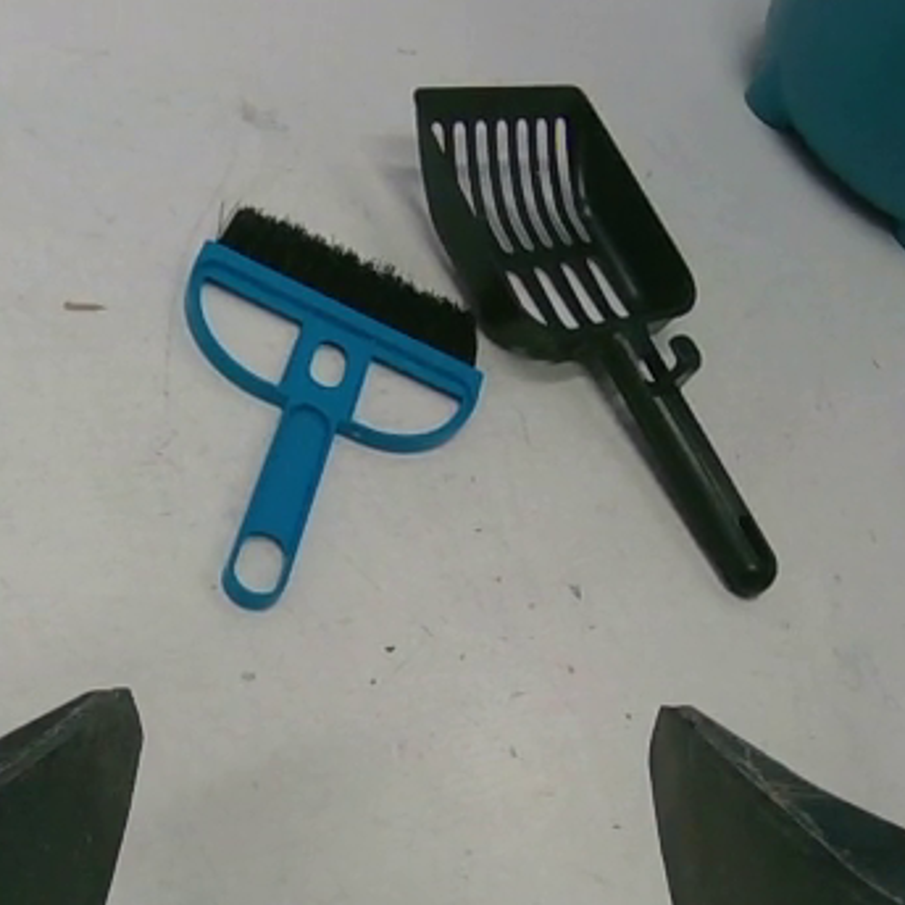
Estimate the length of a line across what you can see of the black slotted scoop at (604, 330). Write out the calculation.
Actual span ≈ 22.7 cm
Opposite edges: (461, 87), (759, 592)
Span in pixels = √((759 − 461)² + (592 − 87)²) = 586 px
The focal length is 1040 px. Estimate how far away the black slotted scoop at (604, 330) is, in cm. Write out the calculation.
Distance = focal length × actual span ÷ span in pixels = 1040 × 22.7 ÷ 586 = 40.3 cm
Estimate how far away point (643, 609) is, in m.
0.365
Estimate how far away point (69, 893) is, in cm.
12.6
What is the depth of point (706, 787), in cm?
12.0
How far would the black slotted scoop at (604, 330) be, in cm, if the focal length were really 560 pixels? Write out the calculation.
Distance = focal length × actual span ÷ span in pixels = 560 × 22.7 ÷ 586 = 21.7 cm
